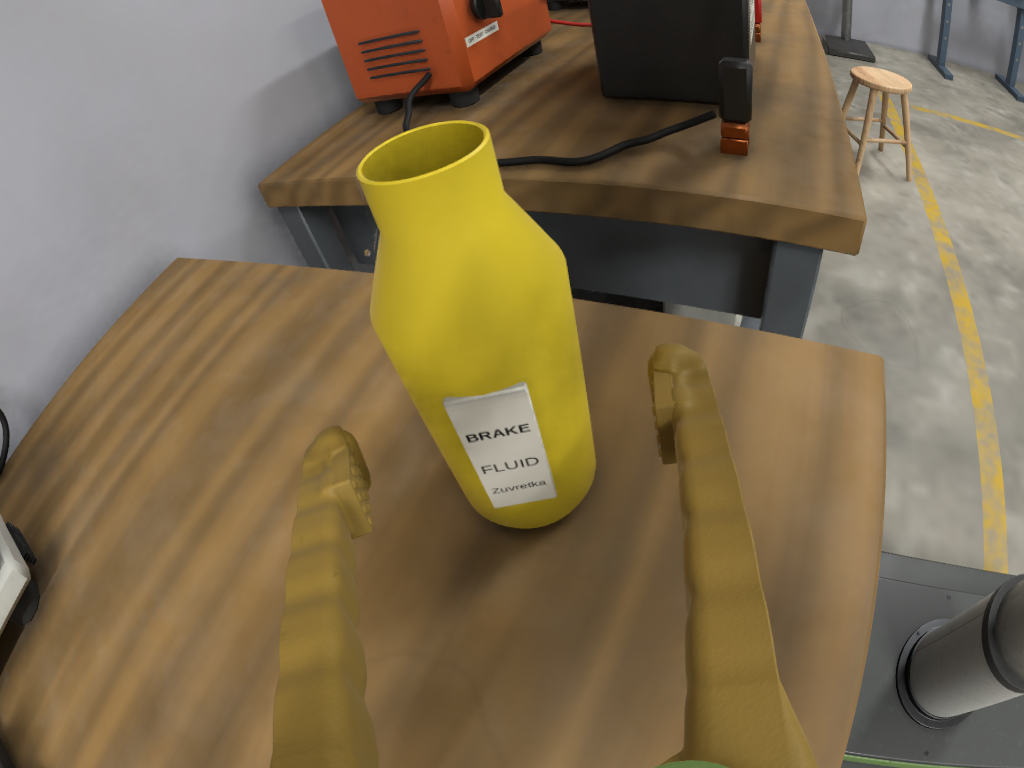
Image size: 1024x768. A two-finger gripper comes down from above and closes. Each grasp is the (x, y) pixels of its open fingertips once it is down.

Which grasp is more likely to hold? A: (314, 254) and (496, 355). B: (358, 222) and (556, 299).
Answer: B

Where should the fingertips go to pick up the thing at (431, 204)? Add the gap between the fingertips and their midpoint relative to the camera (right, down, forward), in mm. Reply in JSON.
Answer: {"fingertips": [[343, 293], [571, 217]], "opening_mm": 70, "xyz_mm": [-16, -37, 148]}

